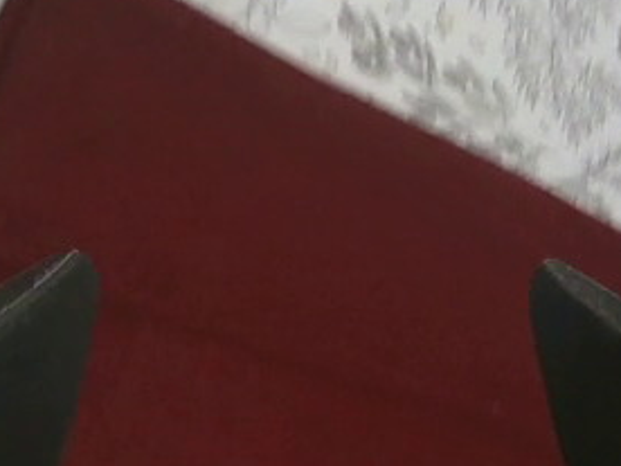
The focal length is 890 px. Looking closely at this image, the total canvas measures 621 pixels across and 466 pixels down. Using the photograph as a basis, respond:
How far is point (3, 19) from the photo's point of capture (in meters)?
0.29

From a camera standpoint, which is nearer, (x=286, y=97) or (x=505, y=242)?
(x=286, y=97)

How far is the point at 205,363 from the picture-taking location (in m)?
0.32

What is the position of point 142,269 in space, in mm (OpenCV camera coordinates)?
(-57, 12, 305)

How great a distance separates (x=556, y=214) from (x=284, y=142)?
127mm

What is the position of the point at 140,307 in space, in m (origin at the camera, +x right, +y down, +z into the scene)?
(-0.058, 0.025, 0.305)

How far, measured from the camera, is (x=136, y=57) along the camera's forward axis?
30.4cm

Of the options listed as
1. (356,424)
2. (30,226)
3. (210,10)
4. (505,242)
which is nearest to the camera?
(30,226)

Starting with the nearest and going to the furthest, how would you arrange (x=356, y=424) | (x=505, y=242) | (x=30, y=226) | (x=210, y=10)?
(x=30, y=226), (x=210, y=10), (x=356, y=424), (x=505, y=242)

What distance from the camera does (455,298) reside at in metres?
0.35

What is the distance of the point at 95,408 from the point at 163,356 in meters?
0.03

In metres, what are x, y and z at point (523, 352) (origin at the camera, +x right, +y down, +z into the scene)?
(0.088, 0.049, 0.367)

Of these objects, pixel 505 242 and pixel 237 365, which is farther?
pixel 505 242

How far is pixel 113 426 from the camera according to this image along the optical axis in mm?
304

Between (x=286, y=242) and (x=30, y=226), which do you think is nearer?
(x=30, y=226)

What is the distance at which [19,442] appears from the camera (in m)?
0.12

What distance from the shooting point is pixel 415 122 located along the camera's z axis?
1.141ft

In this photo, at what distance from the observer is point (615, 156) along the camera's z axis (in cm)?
38.9

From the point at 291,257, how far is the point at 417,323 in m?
0.06

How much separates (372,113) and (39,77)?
0.12 metres

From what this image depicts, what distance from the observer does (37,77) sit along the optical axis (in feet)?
0.96

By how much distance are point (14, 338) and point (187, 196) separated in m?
0.20
